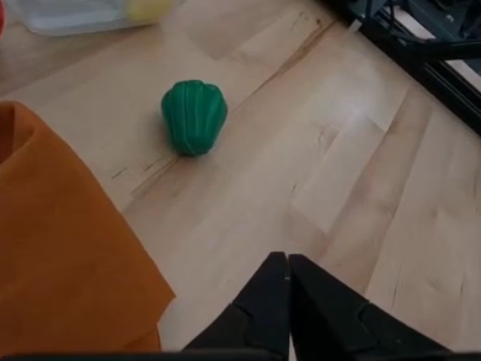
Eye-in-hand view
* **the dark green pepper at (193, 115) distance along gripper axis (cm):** 20.0
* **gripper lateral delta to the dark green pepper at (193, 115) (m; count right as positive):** -0.053
